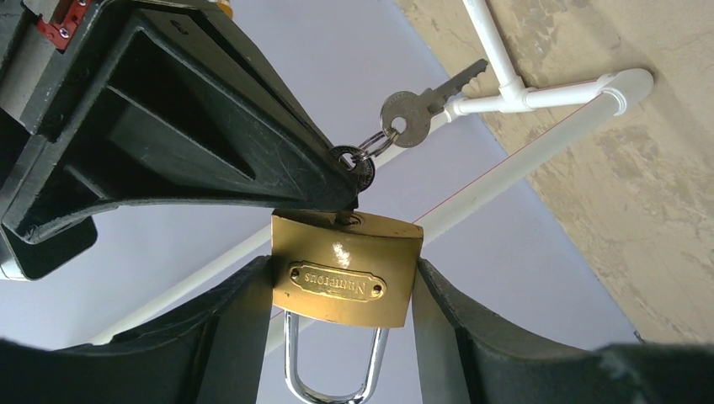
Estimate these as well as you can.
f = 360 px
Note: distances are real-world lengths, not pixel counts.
dist the spot at column 226, row 188 to the spot at column 444, row 36: 63.4 cm
the spot at column 263, row 117 observed depth: 11.0 cm
nearest pick (the spot at column 49, row 332, the spot at column 628, row 125): the spot at column 628, row 125
3D distance between the spot at column 49, row 332 and the spot at column 141, row 309: 17.3 cm
camera range to the spot at column 226, row 188: 12.8 cm
the spot at column 367, row 111 ↔ the spot at column 628, row 125 distance: 44.7 cm
